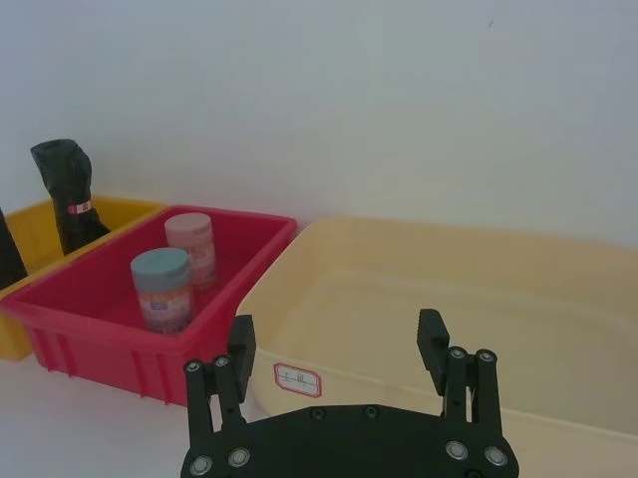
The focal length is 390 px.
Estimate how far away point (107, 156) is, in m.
0.531
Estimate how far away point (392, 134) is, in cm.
41.6
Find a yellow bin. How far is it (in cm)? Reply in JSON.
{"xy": [32, 224], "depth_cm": 50.6}
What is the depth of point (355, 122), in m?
0.422
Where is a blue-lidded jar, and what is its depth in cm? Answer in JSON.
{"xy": [160, 271], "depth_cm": 33.4}
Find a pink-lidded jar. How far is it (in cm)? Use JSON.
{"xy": [189, 231], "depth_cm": 41.6}
